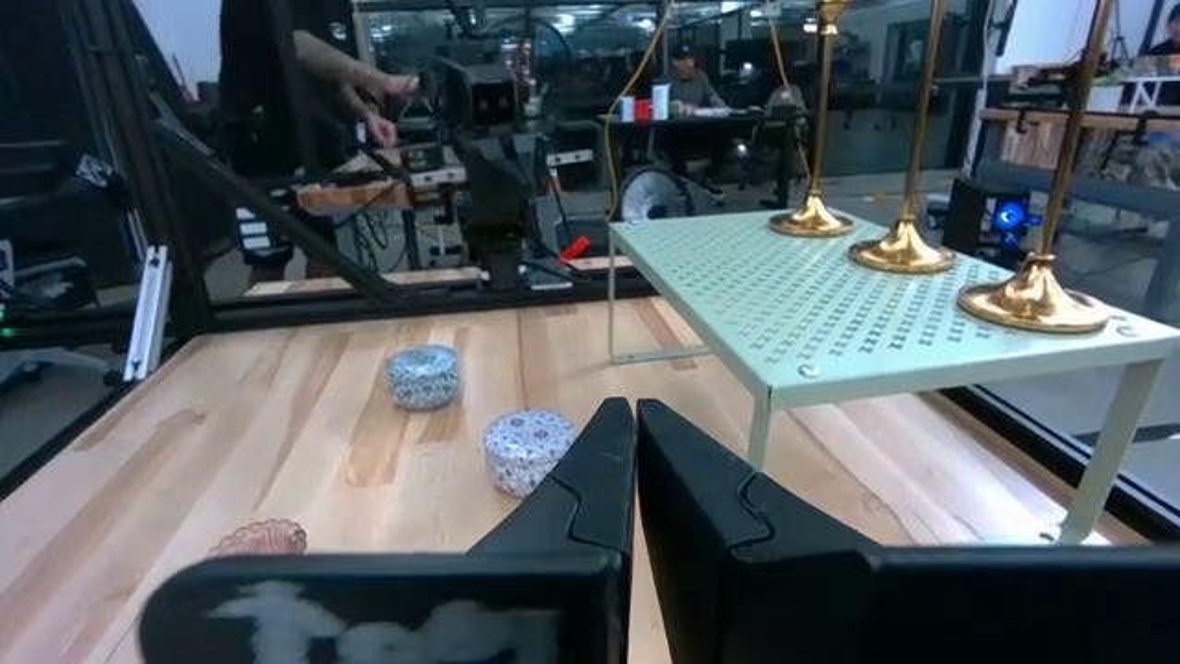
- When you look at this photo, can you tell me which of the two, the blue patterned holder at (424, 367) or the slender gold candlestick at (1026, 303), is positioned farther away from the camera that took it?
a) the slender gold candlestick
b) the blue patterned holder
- b
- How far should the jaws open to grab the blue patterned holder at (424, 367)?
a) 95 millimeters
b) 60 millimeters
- b
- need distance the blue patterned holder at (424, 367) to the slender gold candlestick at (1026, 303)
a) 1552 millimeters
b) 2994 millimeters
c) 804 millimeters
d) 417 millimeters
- d
